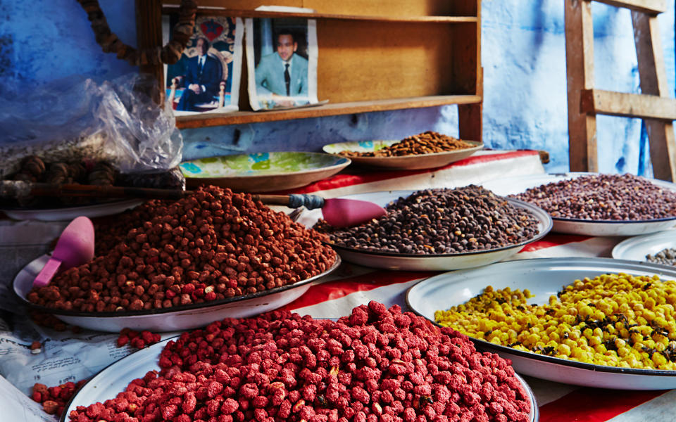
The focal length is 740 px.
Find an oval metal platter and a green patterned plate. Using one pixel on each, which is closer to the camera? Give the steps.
Oval metal platter: at (168, 314), depth ≈ 101.8 cm
Green patterned plate: at (262, 169), depth ≈ 169.2 cm
Compare the depths: 101.8 < 169.2
Answer: oval metal platter
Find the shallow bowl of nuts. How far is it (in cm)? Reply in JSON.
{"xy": [183, 265], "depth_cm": 107.6}
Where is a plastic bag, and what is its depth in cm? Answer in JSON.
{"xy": [139, 126], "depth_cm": 138.6}
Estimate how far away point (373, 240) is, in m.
1.27
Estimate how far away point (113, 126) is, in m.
1.35
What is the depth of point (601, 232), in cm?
141.4
